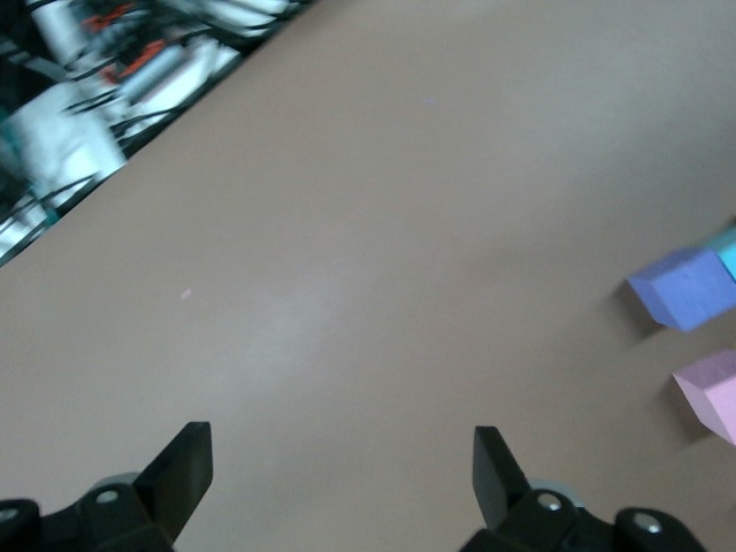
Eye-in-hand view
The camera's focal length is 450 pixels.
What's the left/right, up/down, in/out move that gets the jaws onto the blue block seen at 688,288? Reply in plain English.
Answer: 31.5 cm to the right, 3.2 cm up and 26.5 cm forward in the gripper frame.
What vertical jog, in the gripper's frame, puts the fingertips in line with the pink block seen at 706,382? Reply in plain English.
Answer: The TCP, moving up or down in the gripper's frame to center on the pink block seen at 706,382, needs to go 6.4 cm down.
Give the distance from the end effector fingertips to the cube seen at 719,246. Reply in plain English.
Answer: The gap is 43.7 cm.
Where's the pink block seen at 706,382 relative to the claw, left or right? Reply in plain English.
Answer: It's right for the pink block seen at 706,382.
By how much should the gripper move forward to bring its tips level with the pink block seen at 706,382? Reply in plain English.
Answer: The pink block seen at 706,382: 27.5 cm.
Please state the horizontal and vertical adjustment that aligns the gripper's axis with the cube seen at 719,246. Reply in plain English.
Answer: To line the gripper up with the cube seen at 719,246 in its own frame, it should move 34.1 cm to the right and 7.2 cm up.
